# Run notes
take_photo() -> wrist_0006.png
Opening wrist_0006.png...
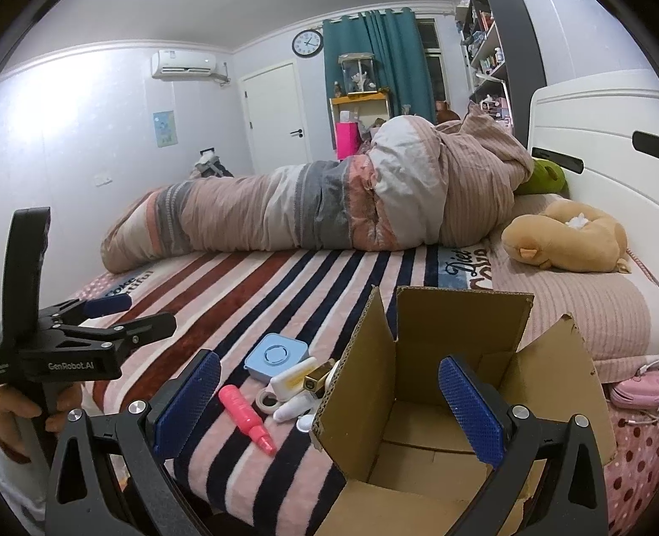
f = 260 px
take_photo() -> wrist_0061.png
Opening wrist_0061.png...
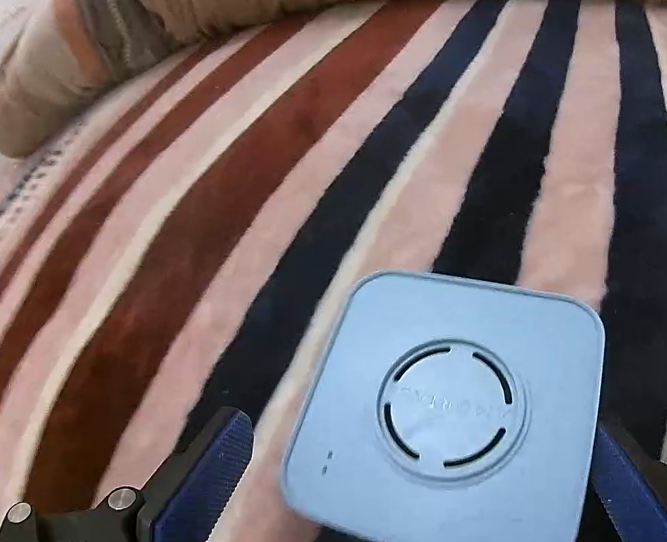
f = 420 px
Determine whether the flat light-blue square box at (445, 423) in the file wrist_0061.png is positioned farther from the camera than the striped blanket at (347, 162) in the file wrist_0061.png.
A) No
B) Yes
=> A
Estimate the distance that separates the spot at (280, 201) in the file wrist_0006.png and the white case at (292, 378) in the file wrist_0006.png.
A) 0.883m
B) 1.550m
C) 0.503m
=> C
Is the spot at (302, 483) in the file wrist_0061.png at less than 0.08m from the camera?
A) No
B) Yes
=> A
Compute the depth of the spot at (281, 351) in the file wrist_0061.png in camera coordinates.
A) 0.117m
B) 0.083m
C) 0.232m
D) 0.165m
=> D
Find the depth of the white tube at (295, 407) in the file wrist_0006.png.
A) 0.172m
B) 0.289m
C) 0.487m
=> B
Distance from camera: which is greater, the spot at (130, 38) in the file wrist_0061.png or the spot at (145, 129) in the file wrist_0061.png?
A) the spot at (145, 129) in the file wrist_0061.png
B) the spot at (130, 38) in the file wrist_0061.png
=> B
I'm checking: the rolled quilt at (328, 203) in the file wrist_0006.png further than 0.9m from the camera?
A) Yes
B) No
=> B
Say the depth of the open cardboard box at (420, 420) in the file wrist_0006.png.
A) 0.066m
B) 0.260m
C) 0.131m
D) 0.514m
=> B
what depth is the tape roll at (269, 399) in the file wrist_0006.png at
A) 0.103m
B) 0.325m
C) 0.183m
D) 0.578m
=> B
